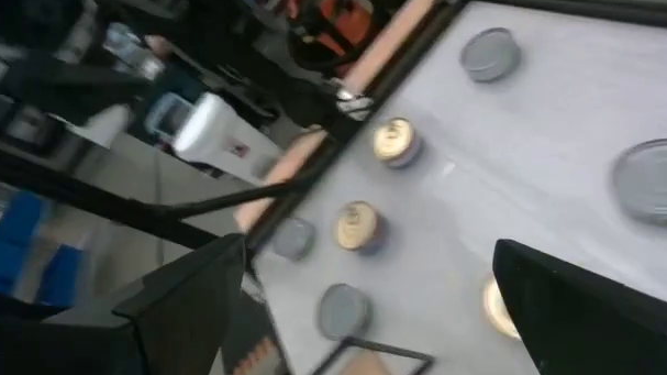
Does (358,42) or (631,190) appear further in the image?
(358,42)

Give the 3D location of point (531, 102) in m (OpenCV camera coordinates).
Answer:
(0.293, -0.126, 0.519)

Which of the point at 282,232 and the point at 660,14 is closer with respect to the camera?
the point at 660,14

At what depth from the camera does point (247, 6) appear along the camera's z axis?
9.436 ft

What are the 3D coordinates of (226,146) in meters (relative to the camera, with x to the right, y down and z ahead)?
(-0.733, -0.280, 2.459)

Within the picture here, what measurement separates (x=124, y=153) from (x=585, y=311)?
5663 mm

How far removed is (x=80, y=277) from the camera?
375.3 cm

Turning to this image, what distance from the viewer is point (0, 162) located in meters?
0.525

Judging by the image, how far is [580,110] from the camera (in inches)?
18.29

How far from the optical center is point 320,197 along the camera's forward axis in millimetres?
753

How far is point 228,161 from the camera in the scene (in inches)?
99.28

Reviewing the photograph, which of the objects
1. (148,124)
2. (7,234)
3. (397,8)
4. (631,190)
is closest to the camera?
(631,190)

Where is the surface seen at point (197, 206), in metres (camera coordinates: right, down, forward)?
(-0.266, 0.036, 0.697)

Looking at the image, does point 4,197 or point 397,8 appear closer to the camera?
point 397,8

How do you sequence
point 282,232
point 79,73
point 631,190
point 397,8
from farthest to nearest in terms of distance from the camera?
point 397,8 > point 282,232 > point 631,190 > point 79,73

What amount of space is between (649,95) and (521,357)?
0.348m

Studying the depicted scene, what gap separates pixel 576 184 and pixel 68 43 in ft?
1.750

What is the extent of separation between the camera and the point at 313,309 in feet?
2.056

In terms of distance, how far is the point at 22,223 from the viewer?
3630mm

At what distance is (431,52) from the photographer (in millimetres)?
717

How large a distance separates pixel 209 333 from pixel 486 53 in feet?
2.027

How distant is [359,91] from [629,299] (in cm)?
76.6

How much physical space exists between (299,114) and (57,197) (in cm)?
42.0
